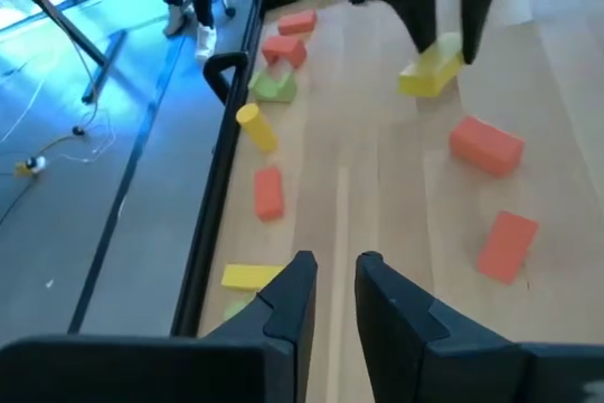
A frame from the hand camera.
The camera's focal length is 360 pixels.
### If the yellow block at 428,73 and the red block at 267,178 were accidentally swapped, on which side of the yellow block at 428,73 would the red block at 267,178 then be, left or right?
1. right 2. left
1.

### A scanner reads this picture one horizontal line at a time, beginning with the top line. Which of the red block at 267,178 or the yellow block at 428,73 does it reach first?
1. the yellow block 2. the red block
1.

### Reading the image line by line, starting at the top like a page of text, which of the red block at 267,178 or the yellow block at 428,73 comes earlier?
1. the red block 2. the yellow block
2.

